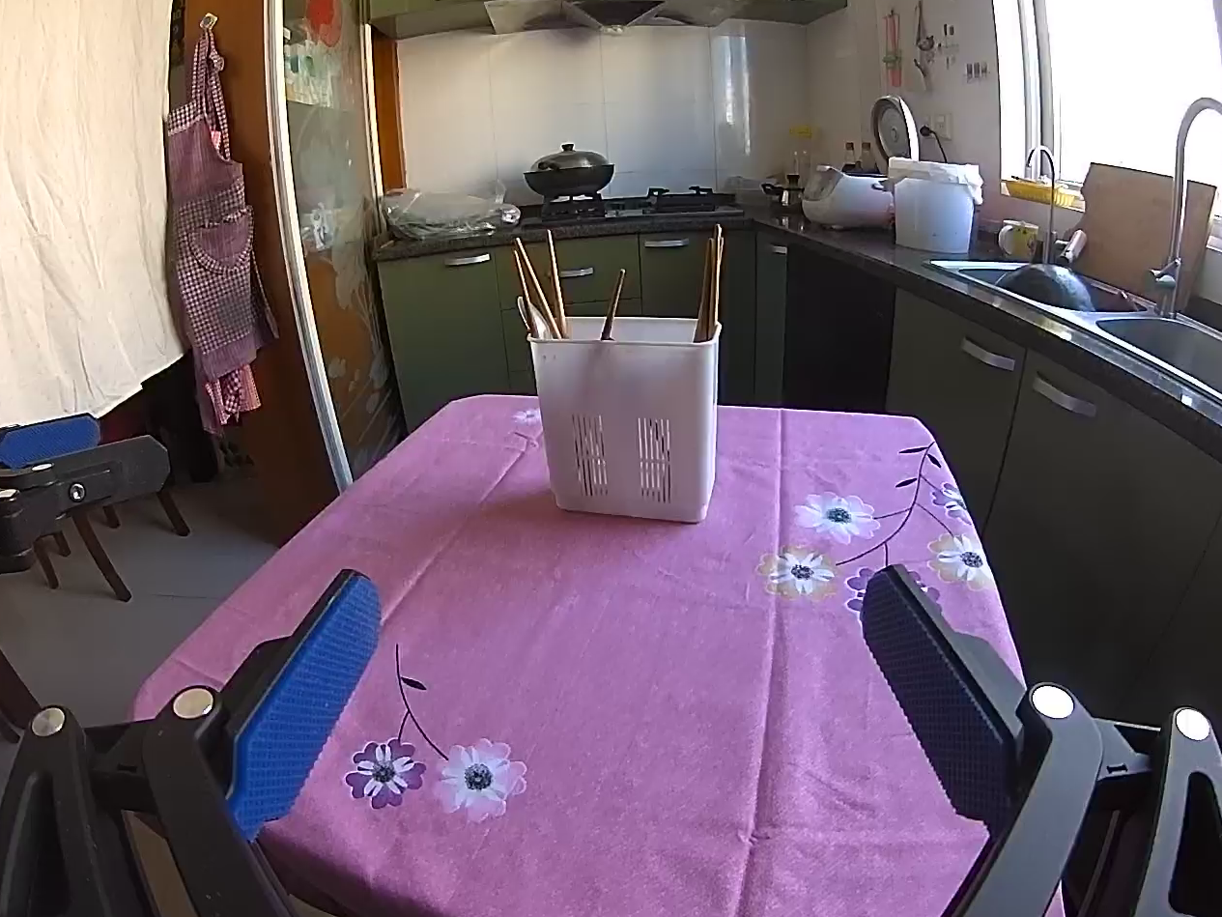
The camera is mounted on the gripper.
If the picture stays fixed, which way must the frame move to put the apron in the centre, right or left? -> left
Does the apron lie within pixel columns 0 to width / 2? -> yes
